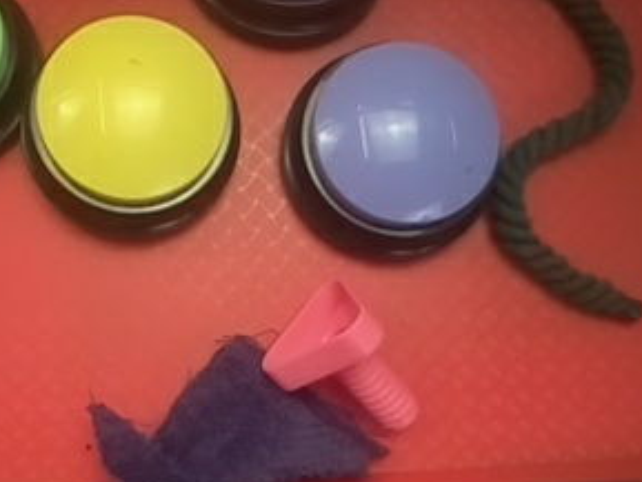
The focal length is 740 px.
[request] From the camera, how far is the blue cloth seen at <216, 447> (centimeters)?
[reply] Approximately 26.7 cm.
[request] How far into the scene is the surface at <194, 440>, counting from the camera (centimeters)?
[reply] About 26.6 cm.
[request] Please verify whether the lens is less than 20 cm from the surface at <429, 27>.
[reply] no
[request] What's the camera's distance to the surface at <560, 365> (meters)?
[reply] I'd say 0.316 m.
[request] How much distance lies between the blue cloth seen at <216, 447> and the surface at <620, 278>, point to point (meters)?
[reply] 0.187 m or so.
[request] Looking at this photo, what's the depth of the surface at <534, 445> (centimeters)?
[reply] Roughly 30.7 cm.
